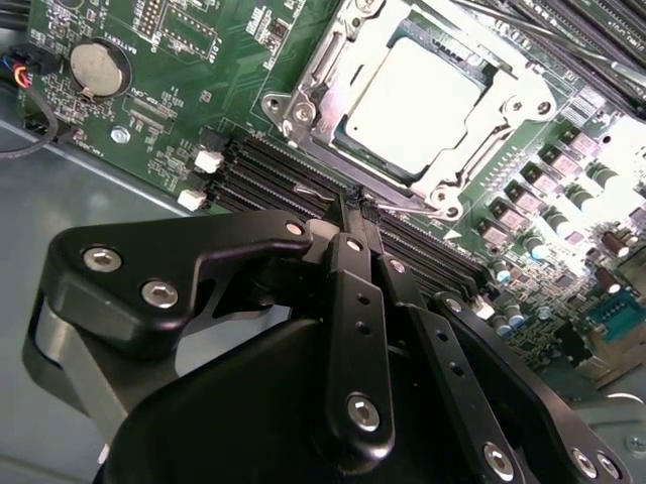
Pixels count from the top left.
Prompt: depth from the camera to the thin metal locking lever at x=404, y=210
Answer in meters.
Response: 0.187

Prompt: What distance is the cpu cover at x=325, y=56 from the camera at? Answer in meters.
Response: 0.148

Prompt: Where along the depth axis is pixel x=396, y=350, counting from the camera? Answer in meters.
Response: 0.094

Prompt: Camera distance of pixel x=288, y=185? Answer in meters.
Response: 0.181

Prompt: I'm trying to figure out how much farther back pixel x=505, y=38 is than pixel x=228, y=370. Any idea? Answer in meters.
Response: 0.077

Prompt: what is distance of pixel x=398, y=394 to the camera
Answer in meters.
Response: 0.081

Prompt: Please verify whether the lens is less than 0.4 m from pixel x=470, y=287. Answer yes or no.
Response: yes

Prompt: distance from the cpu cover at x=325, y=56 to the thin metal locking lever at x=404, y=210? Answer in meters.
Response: 0.076

